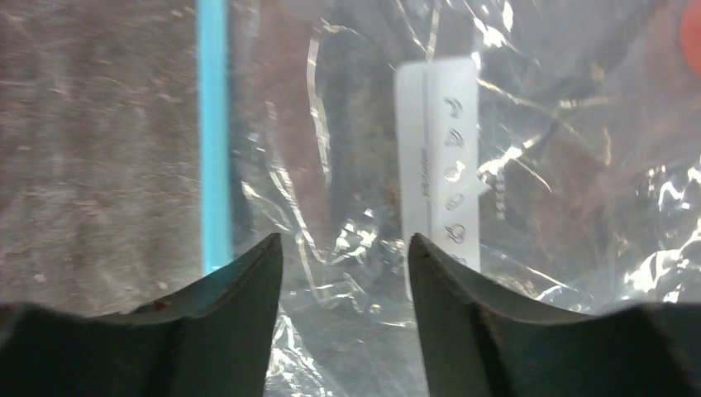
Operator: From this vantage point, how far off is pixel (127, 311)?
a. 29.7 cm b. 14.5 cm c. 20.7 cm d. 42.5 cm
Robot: c.
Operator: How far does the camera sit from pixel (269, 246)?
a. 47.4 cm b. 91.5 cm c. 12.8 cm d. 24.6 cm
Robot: c.
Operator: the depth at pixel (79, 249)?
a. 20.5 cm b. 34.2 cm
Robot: a.
